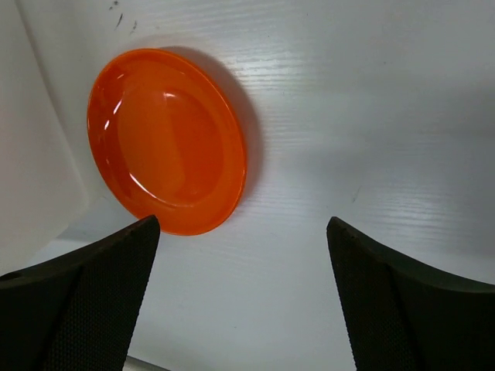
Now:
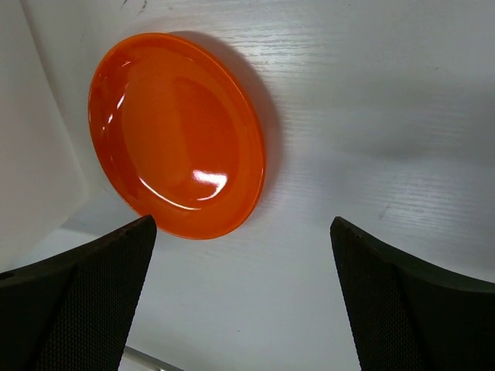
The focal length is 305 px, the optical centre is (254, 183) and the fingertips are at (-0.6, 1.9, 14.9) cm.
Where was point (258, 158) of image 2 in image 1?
[240, 158]
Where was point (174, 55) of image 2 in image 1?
[162, 66]
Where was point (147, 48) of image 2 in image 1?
[139, 62]
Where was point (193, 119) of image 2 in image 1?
[181, 124]
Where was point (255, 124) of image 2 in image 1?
[236, 125]
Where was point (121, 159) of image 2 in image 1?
[117, 162]
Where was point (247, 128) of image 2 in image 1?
[229, 131]
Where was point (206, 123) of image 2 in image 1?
[193, 127]
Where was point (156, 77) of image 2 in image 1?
[148, 87]
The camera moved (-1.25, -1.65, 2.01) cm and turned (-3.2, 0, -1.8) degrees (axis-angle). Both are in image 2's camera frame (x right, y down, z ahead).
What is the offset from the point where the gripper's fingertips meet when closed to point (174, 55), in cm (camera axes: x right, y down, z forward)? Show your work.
In image 1: (162, 66)
Lens distortion: small
With the camera's turn undone = (162, 66) rotated by (3.2, 0, 1.8) degrees = (164, 43)
Shift in y = 43 - 55 = -12 px
Pixels from centre = 43 - 183 = -140 px
Depth = (focal length * move down - pixels from centre * move ahead) / shift = (305 * (-1.65) - (-140) * 2.01) / (-12) = (-503.25 - (-281.4)) / (-12) = -221.85 / (-12) = 18.5 cm
Right of the camera = (x - centre x) * depth / focal length = (174 - 254) * 18.5 / 305 = -4.9 cm
Down from the camera = (y - centre y) * depth / focal length = (55 - 183) * 18.5 / 305 = -7.8 cm
Offset = (right, down, depth) - fingertips = (-4.9, -7.8, 18.5) - (-0.6, 1.9, 14.9) = (-4.3, -9.7, 3.6) cm
Would the fingertips close on that exact spot? no
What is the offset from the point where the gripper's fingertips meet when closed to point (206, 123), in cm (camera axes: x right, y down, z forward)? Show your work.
In image 1: (193, 127)
Lens distortion: small
With the camera's turn undone = (193, 127) rotated by (3.2, 0, 1.8) degrees = (194, 107)
Shift in y = 107 - 123 = -16 px
Pixels from centre = 107 - 183 = -76 px
Depth = (focal length * move down - pixels from centre * move ahead) / shift = (305 * (-1.65) - (-76) * 2.01) / (-16) = (-503.25 - (-152.76)) / (-16) = -350.49 / (-16) = 21.9 cm
Right of the camera = (x - centre x) * depth / focal length = (206 - 254) * 21.9 / 305 = -3.4 cm
Down from the camera = (y - centre y) * depth / focal length = (123 - 183) * 21.9 / 305 = -4.3 cm
Offset = (right, down, depth) - fingertips = (-3.4, -4.3, 21.9) - (-0.6, 1.9, 14.9) = (-2.8, -6.2, 7.0) cm
Would the fingertips close on that exact spot? no
